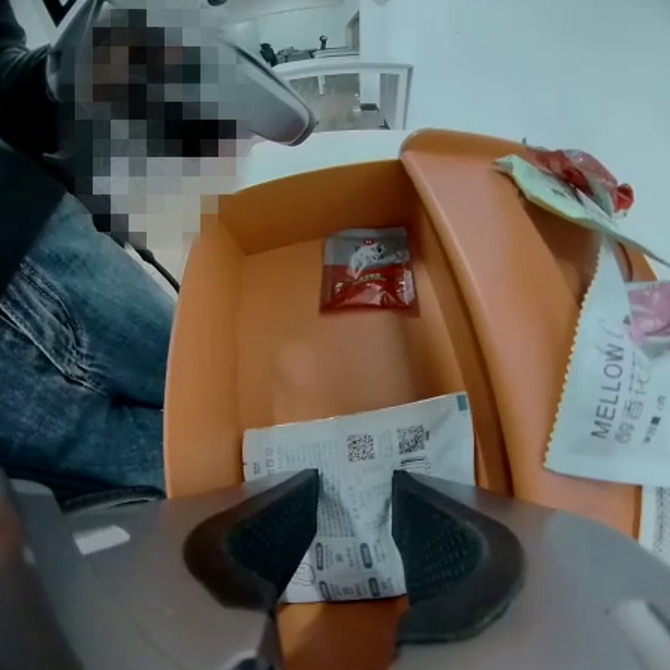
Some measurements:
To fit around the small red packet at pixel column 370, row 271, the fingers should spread 5.8cm.
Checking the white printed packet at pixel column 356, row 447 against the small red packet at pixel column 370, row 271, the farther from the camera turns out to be the small red packet.
